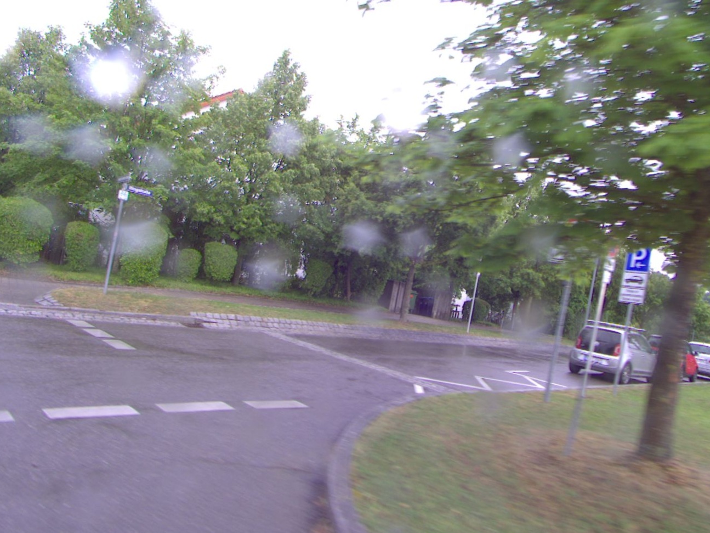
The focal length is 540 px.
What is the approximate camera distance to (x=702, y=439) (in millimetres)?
7296

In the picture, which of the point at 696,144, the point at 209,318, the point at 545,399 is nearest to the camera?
the point at 696,144

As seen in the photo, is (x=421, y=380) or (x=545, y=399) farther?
(x=421, y=380)

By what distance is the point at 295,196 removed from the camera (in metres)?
21.2

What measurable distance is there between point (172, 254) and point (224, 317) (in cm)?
1222

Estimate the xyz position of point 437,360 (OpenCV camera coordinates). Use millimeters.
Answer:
(2067, 2239, 13243)

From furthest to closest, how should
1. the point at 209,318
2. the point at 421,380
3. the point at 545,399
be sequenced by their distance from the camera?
the point at 209,318 → the point at 421,380 → the point at 545,399

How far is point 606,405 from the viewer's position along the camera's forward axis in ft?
30.6

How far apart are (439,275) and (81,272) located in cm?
1749

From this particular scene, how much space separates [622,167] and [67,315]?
10654 millimetres

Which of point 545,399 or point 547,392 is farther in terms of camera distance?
point 547,392

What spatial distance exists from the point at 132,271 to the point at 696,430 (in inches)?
637

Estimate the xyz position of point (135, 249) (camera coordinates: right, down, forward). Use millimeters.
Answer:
(-7109, -519, 18207)

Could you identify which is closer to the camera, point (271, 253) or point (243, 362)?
point (243, 362)

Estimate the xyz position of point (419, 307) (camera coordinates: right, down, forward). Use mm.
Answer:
(3790, 2321, 31314)

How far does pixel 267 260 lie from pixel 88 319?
37.0 ft

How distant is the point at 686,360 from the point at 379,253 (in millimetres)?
12229

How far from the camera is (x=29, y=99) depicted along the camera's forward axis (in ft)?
73.7

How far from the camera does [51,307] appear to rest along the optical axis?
451 inches

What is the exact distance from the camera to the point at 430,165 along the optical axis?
531 centimetres

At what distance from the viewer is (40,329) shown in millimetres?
9172

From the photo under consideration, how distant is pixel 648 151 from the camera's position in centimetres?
261

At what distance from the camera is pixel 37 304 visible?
38.1 feet
